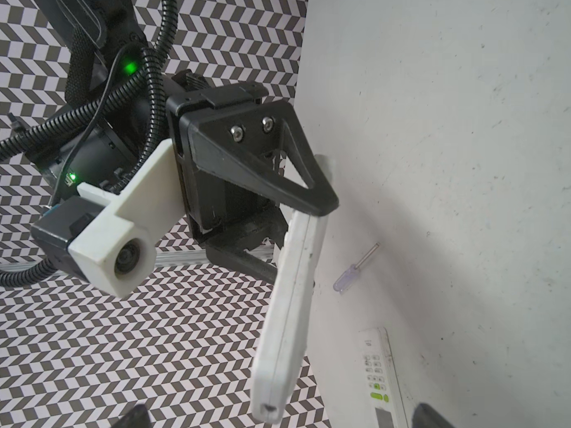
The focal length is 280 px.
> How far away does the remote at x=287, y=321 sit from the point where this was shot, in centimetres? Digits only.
11.4
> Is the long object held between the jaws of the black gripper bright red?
No, the long object held by the black gripper is white.
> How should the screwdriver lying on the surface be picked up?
By its handle, keeping clear of the tip.
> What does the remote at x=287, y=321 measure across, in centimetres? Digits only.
1.7
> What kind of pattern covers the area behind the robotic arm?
It is covered with a repeating geometric pattern of black, white and grey shapes.
